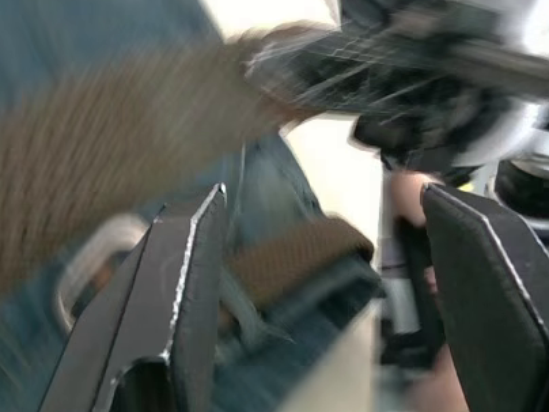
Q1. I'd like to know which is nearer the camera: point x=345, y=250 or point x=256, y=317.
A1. Point x=256, y=317, I think.

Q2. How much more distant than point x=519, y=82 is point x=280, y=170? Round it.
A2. About 21 cm.

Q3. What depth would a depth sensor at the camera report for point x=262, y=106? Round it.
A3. The camera is 16 cm from point x=262, y=106.

